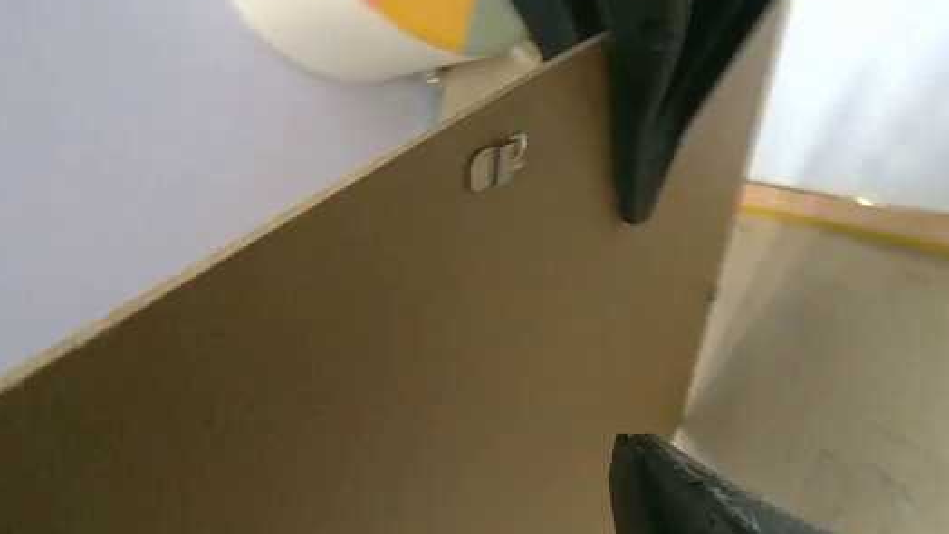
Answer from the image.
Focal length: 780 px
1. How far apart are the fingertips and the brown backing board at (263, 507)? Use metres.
0.040 metres
